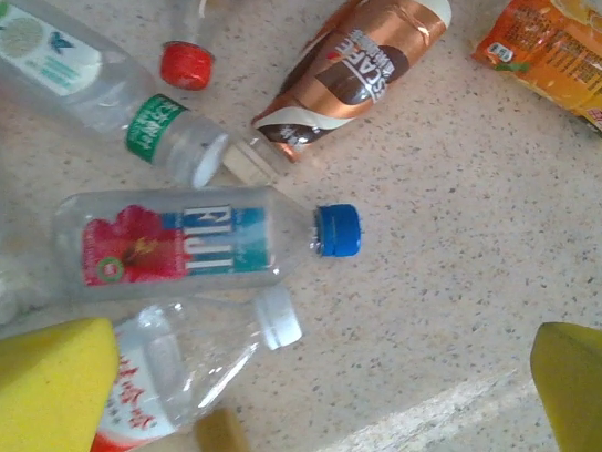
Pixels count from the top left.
<question>Which sideways nudge to the Fiji bottle at (178, 242) is the risky one with the green-labelled bottle at (85, 75) nearby, left or right from the camera's view?</question>
<answer>left</answer>
<question>Knock the Fiji bottle at (178, 242) into the green-labelled bottle at (85, 75): which way does the green-labelled bottle at (85, 75) go on camera, right or left?</question>
<answer>left</answer>
<question>Would the NumPy slice img[:, img.shape[1] // 2:] include the white-capped bottle at (185, 365)?</question>
<answer>no</answer>
<question>If this image were displayed normally, would the white-capped bottle at (185, 365) show up on the left or right half?</question>
<answer>left</answer>
<question>Taking the top-left corner as the origin, which would have the minimum y pixel coordinate, the white-capped bottle at (185, 365) or the green-labelled bottle at (85, 75)?</question>
<answer>the green-labelled bottle</answer>
